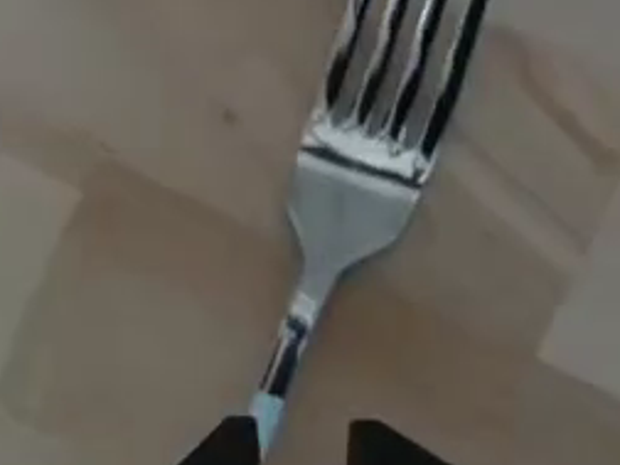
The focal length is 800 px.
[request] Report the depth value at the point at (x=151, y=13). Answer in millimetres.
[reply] 137 mm
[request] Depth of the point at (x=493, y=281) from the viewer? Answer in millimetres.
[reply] 127 mm
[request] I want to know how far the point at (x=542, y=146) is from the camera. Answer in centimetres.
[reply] 13.0 cm
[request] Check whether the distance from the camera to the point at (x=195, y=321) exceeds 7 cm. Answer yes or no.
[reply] Yes
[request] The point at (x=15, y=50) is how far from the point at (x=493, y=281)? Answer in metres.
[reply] 0.089 m
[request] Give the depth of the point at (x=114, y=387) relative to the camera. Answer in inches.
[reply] 5.0 in
